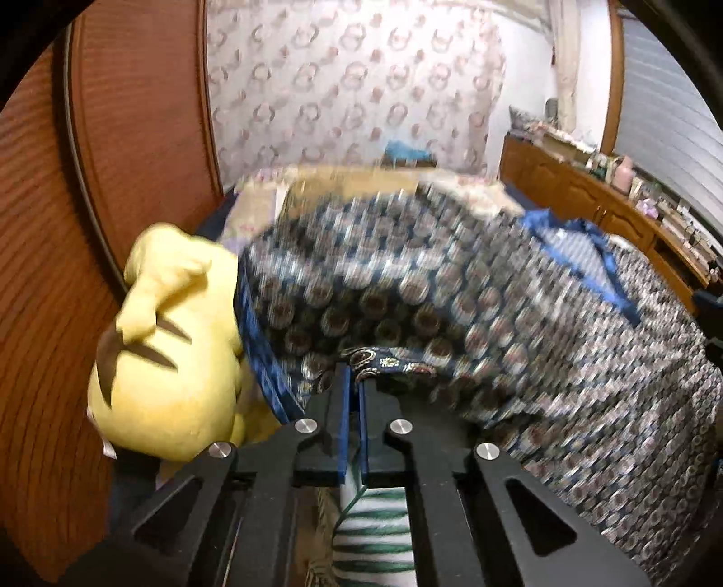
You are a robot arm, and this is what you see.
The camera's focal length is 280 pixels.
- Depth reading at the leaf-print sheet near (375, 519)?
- I'd say 109 mm.
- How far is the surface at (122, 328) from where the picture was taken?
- Looks like 250 mm.
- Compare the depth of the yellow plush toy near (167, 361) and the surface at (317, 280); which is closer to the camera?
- The surface at (317, 280) is closer.
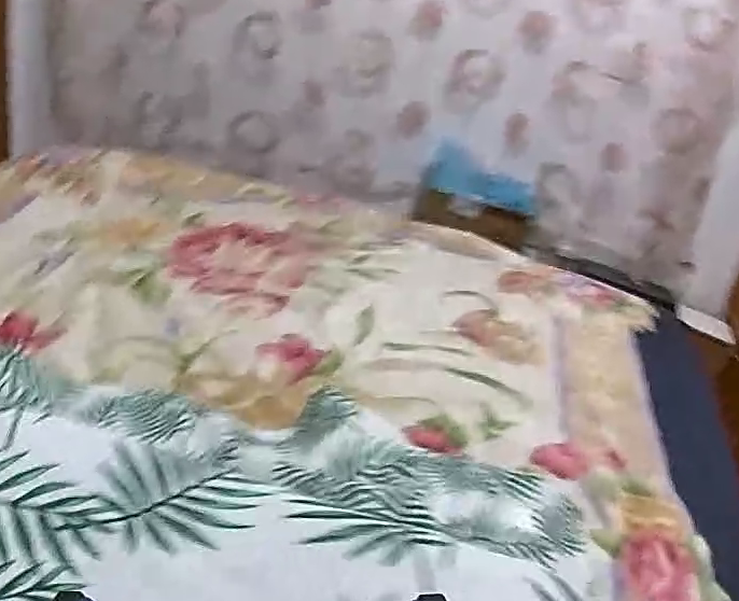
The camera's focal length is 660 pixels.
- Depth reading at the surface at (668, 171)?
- I'd say 1778 mm.
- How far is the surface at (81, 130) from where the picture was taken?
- Looks like 2010 mm.
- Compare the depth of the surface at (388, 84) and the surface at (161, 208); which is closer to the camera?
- The surface at (161, 208) is closer.
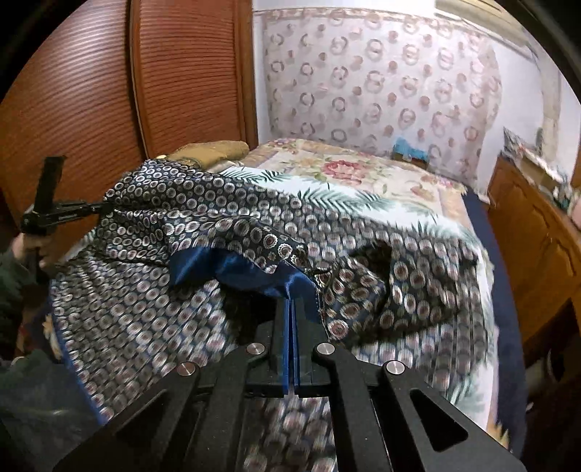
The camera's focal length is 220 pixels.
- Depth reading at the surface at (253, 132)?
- I'd say 1332 mm.
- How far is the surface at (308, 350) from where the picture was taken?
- Looks like 78 mm.
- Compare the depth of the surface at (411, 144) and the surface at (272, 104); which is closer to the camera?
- The surface at (411, 144) is closer.
